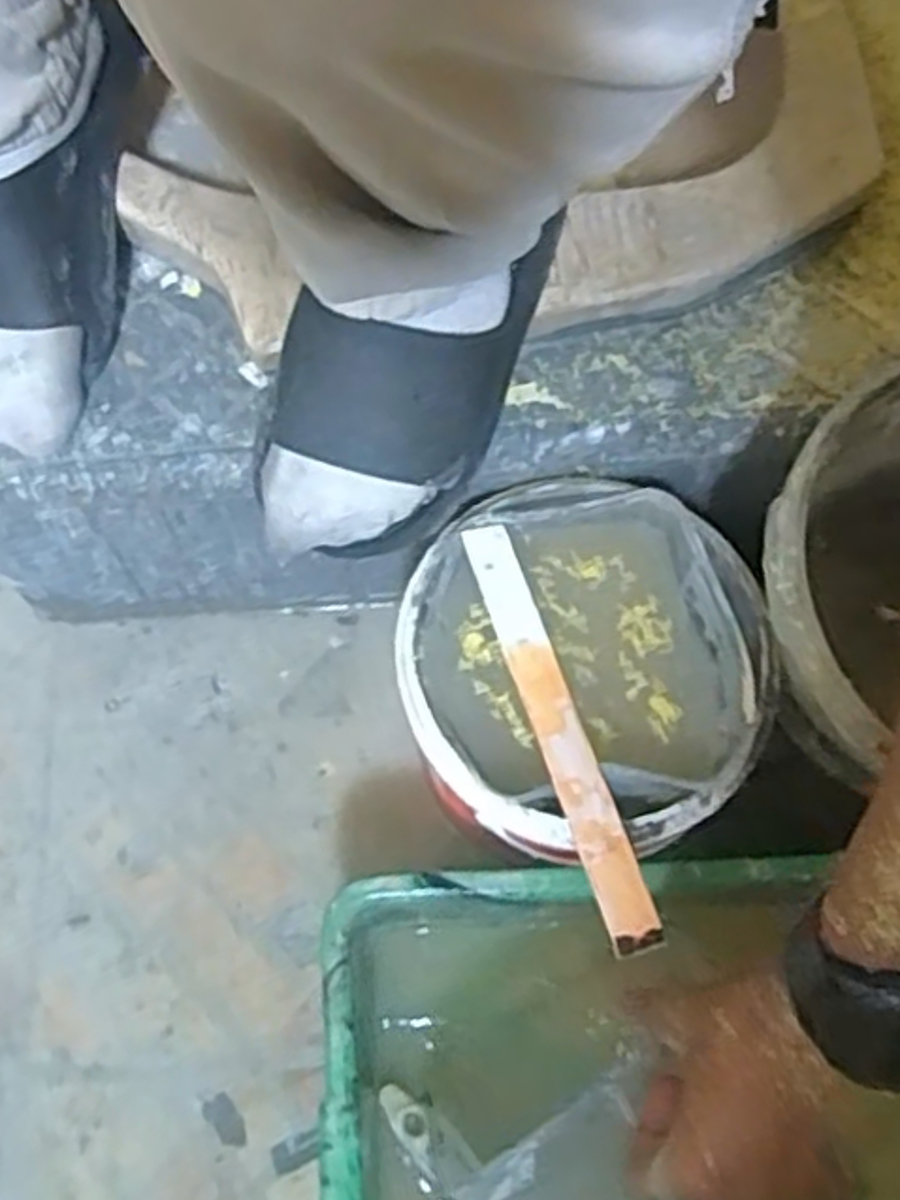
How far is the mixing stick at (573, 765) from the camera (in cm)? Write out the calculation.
Opposite edges: (480, 524), (642, 950)
True size ≈ 21.4 cm
Size in the image = √((642 - 480)² + (950 - 524)²) = 456 px
Focal length ≈ 1080 px
Depth = focal length · true size / size in the image = 1080 · 21.4 / 456 = 50.7 cm
